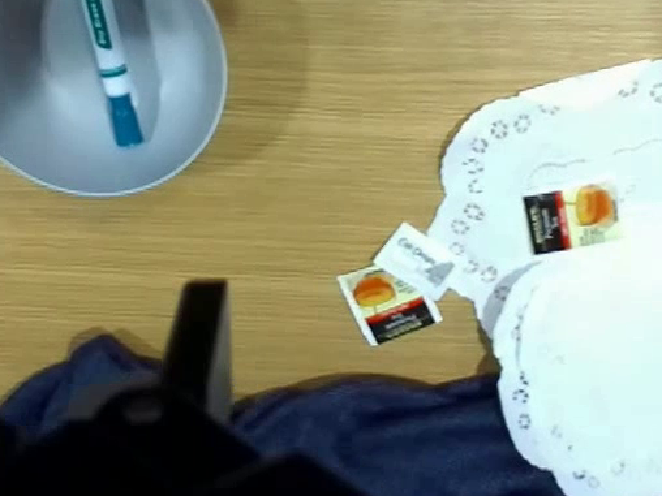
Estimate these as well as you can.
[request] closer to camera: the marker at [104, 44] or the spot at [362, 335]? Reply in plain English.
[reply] The marker at [104, 44] and the spot at [362, 335] differ in depth, and the closer of them is the marker at [104, 44].
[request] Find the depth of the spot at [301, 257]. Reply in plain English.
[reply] From the viewpoint of this photo, the spot at [301, 257] is 69.0 cm away.
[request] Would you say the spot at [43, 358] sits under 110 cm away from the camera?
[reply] Yep
